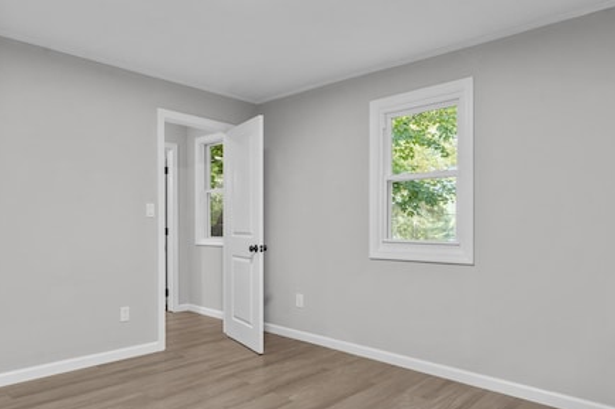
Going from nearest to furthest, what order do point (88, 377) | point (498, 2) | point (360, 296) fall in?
1. point (498, 2)
2. point (88, 377)
3. point (360, 296)

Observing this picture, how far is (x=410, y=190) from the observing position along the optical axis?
3.54 meters

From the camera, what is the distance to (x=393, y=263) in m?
3.55

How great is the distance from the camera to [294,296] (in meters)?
4.28

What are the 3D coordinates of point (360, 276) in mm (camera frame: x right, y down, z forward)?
(451, 618, 3764)

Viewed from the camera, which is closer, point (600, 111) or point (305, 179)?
point (600, 111)

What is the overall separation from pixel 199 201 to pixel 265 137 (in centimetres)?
147

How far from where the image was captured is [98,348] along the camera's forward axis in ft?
11.1

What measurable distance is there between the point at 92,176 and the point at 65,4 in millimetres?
1255

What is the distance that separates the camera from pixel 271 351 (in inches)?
150

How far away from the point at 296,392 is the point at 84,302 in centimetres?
176

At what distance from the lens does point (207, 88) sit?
418 cm

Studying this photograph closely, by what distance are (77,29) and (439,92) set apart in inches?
99.6

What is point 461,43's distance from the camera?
3160mm

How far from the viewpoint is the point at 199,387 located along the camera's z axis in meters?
2.95

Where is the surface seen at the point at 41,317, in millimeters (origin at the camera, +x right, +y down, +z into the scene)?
(-1893, 809, 3102)

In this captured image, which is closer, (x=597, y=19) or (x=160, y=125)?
(x=597, y=19)

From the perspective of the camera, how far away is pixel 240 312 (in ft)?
13.4

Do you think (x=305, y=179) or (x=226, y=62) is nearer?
(x=226, y=62)

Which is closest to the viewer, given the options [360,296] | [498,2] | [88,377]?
[498,2]

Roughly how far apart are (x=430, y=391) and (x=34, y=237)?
2.93m

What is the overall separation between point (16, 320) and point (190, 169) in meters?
2.98

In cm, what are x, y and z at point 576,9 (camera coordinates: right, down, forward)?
(157, -114, 267)
